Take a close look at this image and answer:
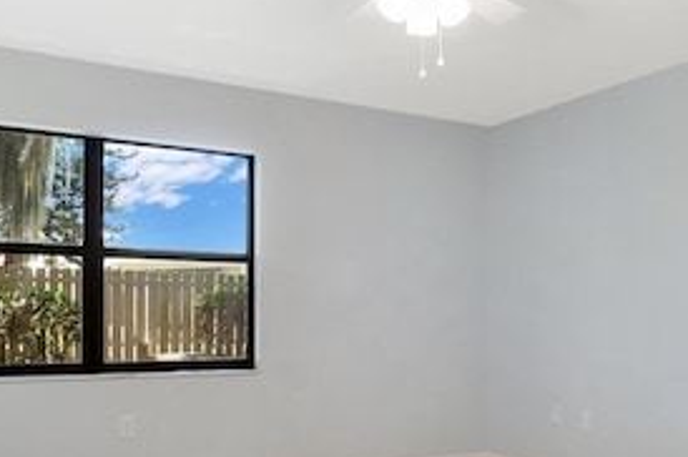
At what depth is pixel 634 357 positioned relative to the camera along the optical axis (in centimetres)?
418

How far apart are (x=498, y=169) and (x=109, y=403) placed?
3.02 metres

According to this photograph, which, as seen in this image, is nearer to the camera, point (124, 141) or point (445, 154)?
point (124, 141)

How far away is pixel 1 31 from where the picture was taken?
419cm

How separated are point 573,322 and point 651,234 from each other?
82 centimetres

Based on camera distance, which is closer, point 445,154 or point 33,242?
point 33,242

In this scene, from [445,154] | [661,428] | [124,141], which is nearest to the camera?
[661,428]

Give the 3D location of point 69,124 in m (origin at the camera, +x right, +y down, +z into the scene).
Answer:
(-1.45, -0.54, 4.50)

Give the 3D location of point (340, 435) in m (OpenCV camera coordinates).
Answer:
(-0.01, 1.38, 4.93)

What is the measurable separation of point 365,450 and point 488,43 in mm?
2725

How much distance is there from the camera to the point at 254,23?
3882 millimetres

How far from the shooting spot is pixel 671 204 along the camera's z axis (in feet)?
13.2

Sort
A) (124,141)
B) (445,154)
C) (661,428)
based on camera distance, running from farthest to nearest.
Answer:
1. (445,154)
2. (124,141)
3. (661,428)

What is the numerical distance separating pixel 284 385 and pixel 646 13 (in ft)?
9.84

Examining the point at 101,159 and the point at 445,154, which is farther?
the point at 445,154

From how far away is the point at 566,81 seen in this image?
4.50 m

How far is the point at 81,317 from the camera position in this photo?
177 inches

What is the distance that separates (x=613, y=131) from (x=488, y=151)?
127 cm

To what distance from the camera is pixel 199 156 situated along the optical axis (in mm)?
4910

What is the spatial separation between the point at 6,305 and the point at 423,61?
8.50ft

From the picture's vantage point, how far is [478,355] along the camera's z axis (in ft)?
17.8

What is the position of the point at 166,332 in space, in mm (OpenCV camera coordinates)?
(-1026, 642, 4691)

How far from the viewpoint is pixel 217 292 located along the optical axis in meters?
4.85
